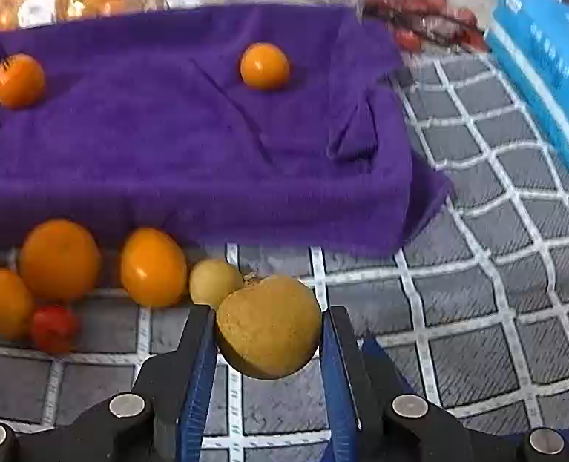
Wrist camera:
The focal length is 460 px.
Kindly provide the distance between the surface at (225,343) and the surface at (415,330). Use meters. Number only.
Answer:
0.116
Depth estimate for the surface at (415,330), please. Use meters. Number only.
Answer:
0.199
How far is the surface at (491,286) from where the picture was taken? Use meters. Number only.
Answer:
0.206
Can you tell how far the surface at (32,134) is from the camera? Use meters. Number only.
Answer:
0.285
How far does the surface at (194,329) lie from the point of view of this shot? Use meters. Number only.
Answer:
0.104
When you look at this photo, can you tell me which of the two, the surface at (443,1) or the surface at (51,149), is positioned farther away from the camera that took it?
Answer:
surface at (443,1)
Give me the depth of the surface at (225,343). Use meters. Number only.
Answer:
0.111
If you stretched a string from the surface at (443,1) straight to the surface at (194,329), how long would it be? Use meters. Number only.
Answer:
0.389
